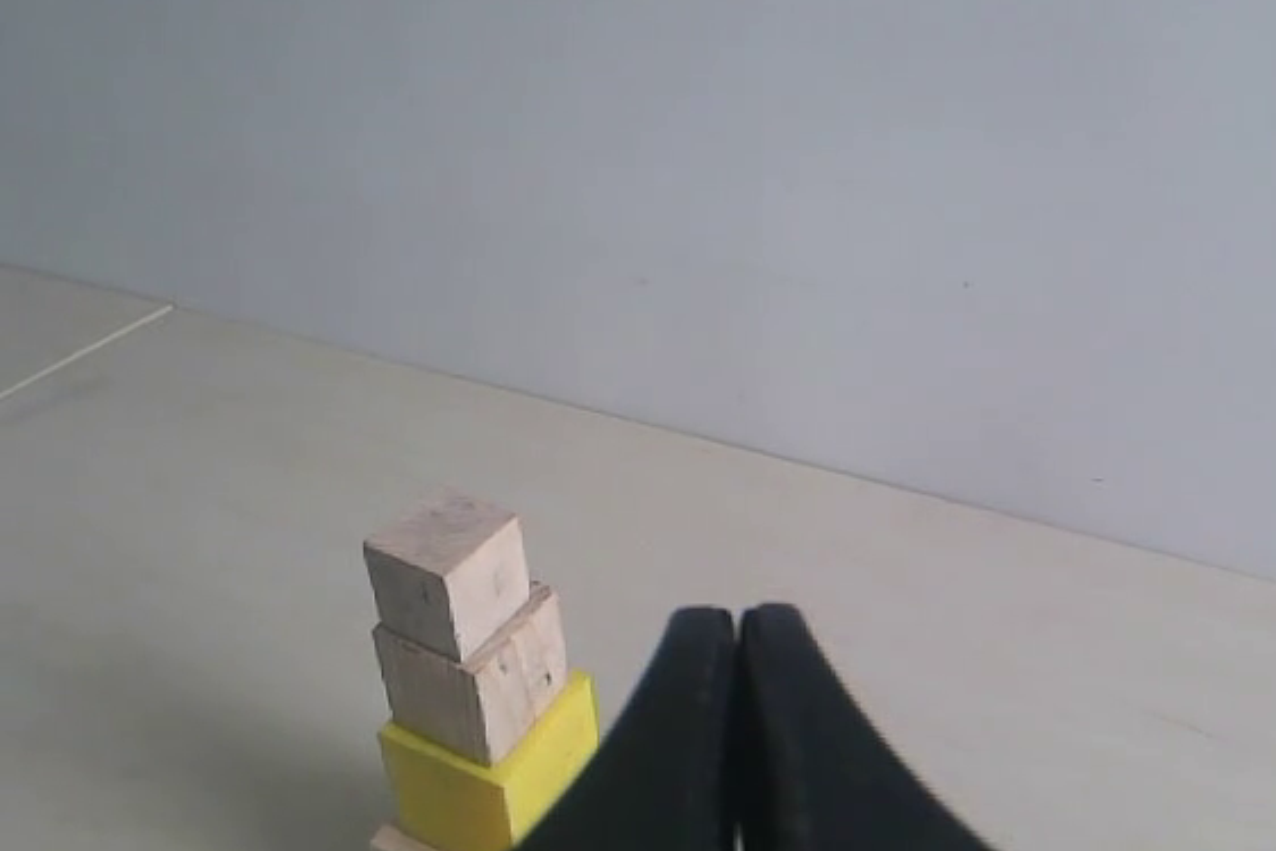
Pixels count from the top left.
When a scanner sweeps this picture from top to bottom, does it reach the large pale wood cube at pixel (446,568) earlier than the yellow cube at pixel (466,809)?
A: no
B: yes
B
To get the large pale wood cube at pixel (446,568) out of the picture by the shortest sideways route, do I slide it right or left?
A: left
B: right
A
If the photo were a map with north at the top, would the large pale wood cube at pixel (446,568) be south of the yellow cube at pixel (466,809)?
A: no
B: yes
A
